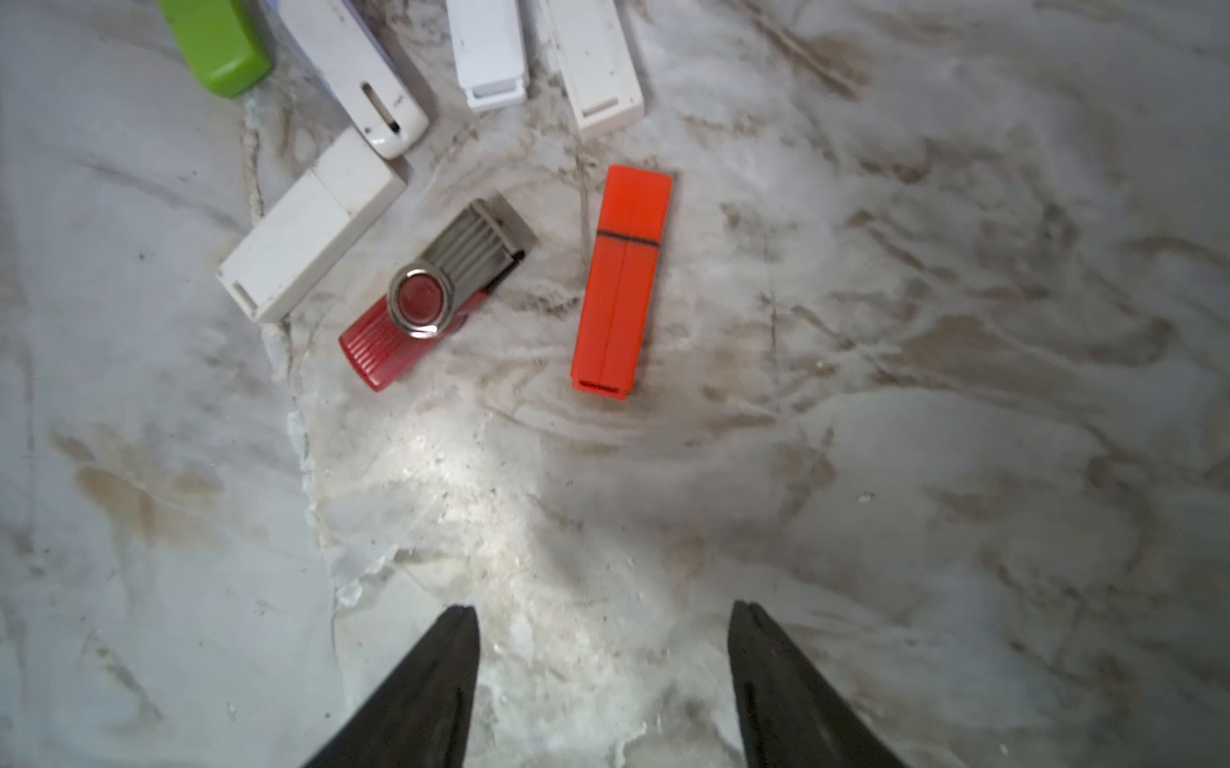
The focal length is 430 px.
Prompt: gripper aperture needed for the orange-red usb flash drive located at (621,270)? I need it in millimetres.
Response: The orange-red usb flash drive located at (621,270) is approximately 16 mm in width.

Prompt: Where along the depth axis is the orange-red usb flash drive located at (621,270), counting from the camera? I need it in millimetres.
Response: By my estimate, the orange-red usb flash drive located at (621,270) is 111 mm from the camera.

